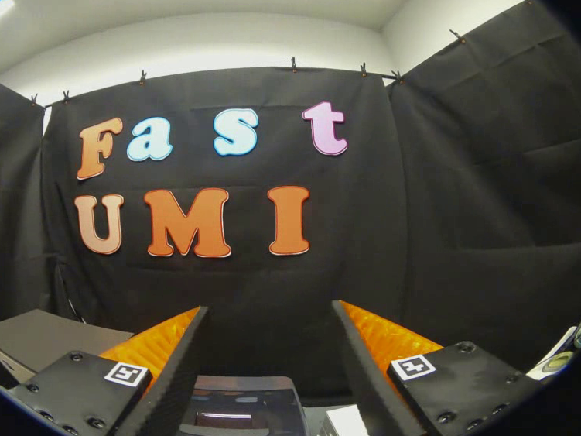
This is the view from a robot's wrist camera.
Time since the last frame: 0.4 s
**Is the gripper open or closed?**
The gripper is open.

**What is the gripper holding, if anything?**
The gripper isn't holding anything.

**Estimate the distance from the camera to pixel <146, 149>. Report lengths in mm.**
979 millimetres

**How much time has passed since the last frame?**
0.4 s have passed since the last frame.

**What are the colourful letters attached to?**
The black cloth backdrop

**Tell me how far into the scene the black booth wall at <463, 213> sits, measured from the camera. Report lengths in mm.**
855 millimetres

**How far off is pixel <333, 272> from whoever took this picture in mm?**
1078 millimetres

